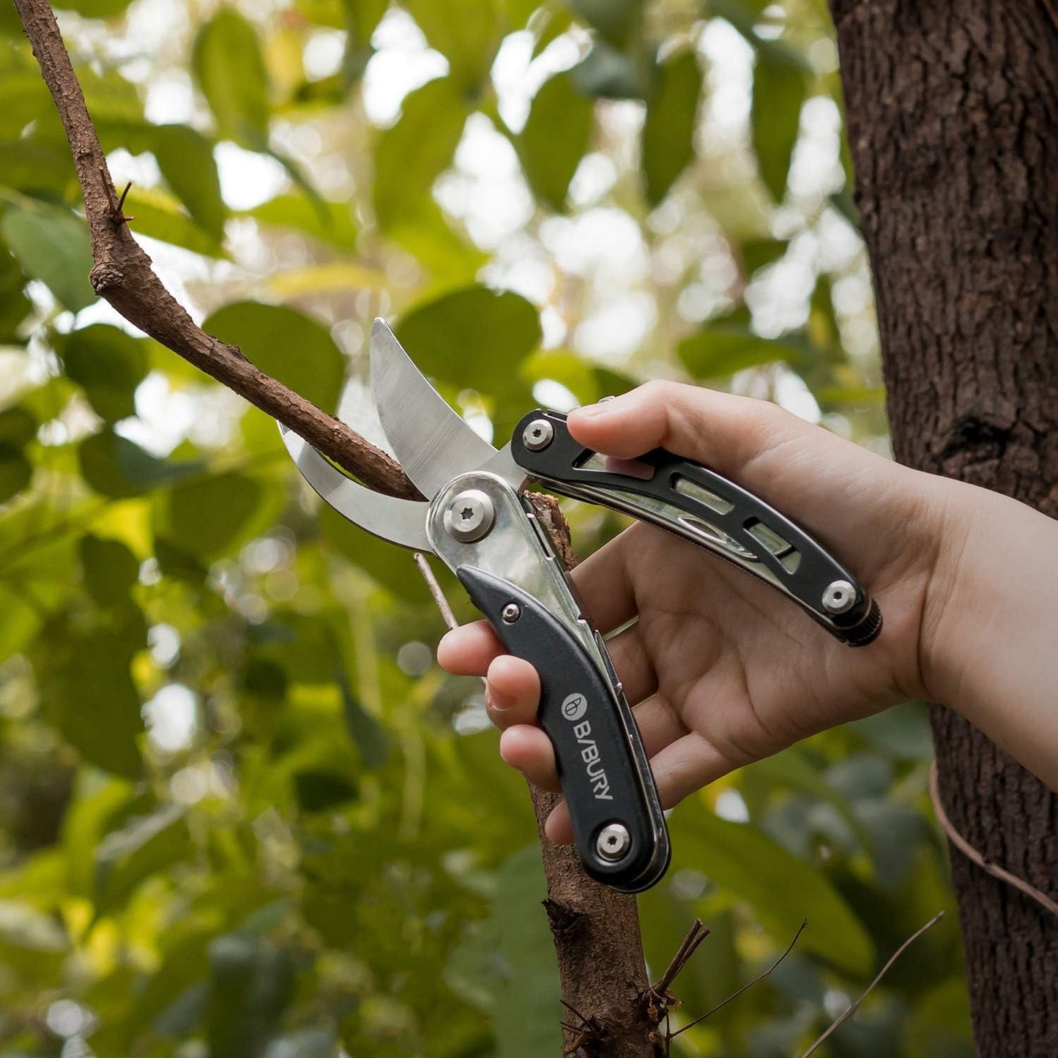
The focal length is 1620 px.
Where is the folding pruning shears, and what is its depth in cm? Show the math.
Position in the image: (543, 591)
Edge pixels: (373, 328), (665, 865)
Span in pixels = sqrt((665 - 373)^2 + (865 - 328)^2) = 611 px
Actual span ≈ 16.5 cm
Distance = focal length * actual span / span in pixels = 1620 * 16.5 / 611 = 43.7 cm
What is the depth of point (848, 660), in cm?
45.5
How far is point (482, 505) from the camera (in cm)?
45.3
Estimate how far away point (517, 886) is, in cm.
54.3
